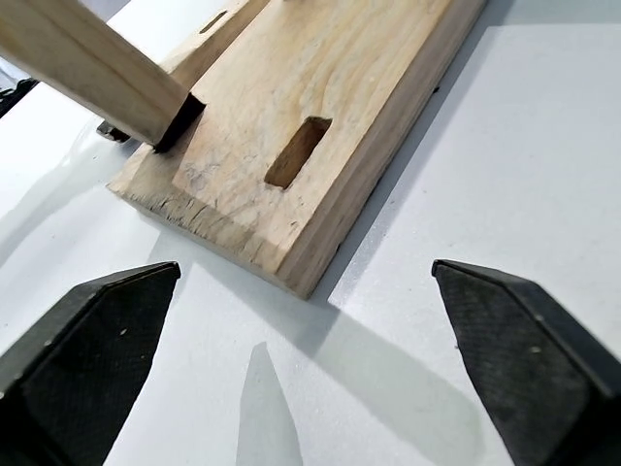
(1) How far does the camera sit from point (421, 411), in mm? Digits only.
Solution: 91
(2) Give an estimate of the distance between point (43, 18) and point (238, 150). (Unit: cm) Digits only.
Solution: 9.7
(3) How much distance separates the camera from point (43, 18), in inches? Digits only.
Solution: 4.8
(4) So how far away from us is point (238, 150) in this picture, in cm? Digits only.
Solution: 14.6
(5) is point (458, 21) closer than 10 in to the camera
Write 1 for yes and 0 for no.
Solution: 1
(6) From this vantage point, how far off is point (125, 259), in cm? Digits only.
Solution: 18.4
